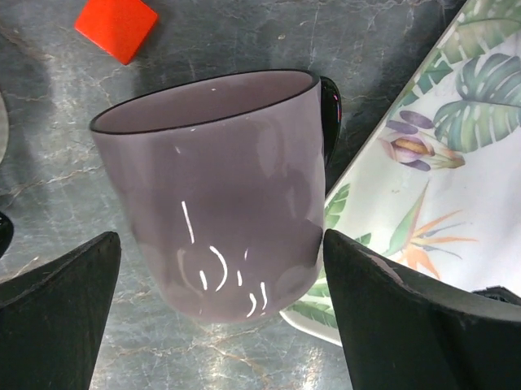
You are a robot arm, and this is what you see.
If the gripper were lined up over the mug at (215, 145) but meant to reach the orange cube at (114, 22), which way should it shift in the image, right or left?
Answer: left
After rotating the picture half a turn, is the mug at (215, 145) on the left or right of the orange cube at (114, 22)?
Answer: left
